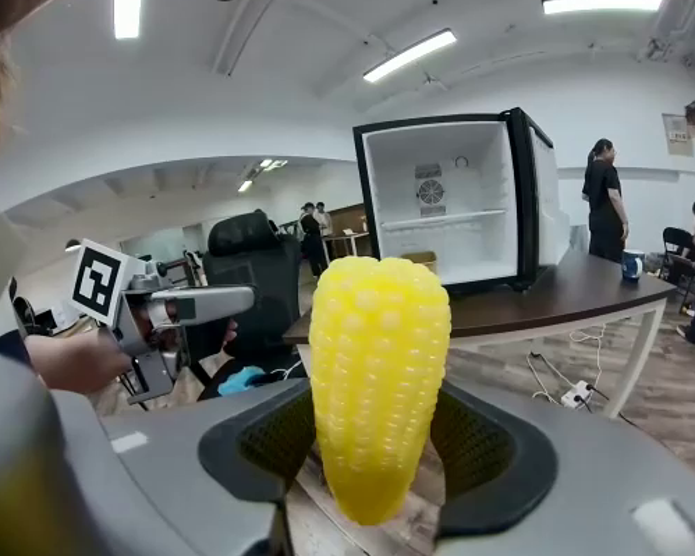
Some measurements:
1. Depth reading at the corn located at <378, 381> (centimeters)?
7.9 cm
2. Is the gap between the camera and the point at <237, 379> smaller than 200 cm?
Yes
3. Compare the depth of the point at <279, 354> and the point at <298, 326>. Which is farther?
The point at <279, 354>
